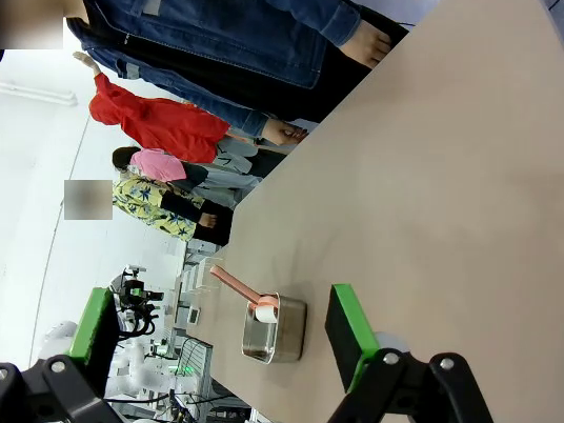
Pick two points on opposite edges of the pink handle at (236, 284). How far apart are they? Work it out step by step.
Real span ~ 11.0 cm
Edges: (211, 267), (258, 300)
Apparent span = sqrt((258 - 211)**2 + (300 - 267)**2) = 57 px
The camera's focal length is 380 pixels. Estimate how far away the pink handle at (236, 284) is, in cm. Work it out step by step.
Depth = focal length * real span / apparent span = 380 * 11.0 / 57 = 73.3 cm
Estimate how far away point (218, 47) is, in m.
0.719
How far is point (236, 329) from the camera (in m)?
0.999
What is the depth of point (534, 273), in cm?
23.6
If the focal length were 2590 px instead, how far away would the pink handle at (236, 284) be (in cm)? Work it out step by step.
Depth = focal length * real span / apparent span = 2590 * 11.0 / 57 = 499.8 cm
